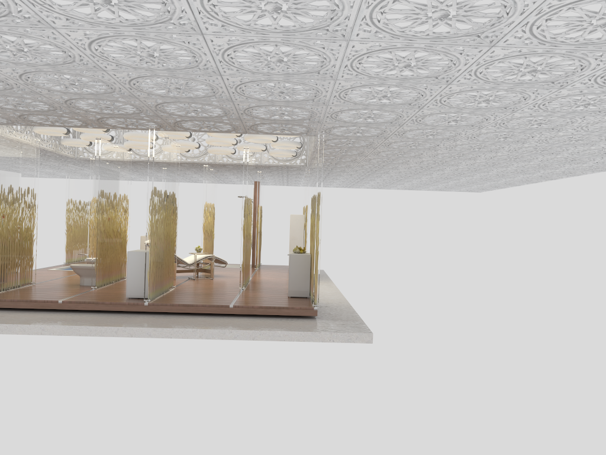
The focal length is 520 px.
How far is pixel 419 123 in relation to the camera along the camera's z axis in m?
7.86

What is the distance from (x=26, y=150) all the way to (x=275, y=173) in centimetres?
823

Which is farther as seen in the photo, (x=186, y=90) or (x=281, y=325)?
(x=281, y=325)

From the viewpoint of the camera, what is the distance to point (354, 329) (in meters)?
7.06

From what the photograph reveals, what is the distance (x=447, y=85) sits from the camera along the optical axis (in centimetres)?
573

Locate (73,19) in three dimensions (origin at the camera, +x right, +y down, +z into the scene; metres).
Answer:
(-1.83, -1.65, 4.18)

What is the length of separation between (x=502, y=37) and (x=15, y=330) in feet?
21.3

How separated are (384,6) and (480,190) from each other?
17.9m

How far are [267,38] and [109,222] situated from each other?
6185 mm

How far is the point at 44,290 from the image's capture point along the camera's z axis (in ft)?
28.8

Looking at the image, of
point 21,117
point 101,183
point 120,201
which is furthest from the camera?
point 120,201

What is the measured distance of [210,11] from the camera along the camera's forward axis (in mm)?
3940

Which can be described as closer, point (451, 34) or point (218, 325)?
point (451, 34)

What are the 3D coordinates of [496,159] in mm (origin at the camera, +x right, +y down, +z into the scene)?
(4258, -1493, 11565)

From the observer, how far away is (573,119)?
23.8 ft

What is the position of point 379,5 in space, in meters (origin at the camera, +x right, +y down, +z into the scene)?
(0.55, -1.58, 3.73)

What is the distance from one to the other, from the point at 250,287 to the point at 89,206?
4.74 metres

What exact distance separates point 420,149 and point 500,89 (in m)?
4.59

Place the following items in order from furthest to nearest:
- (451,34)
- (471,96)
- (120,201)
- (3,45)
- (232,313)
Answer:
(120,201) > (232,313) > (471,96) > (3,45) > (451,34)

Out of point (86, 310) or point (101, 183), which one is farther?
point (101, 183)

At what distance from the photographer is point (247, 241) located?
9.82 meters

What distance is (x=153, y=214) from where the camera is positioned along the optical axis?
782 centimetres

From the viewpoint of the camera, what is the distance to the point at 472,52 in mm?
4656
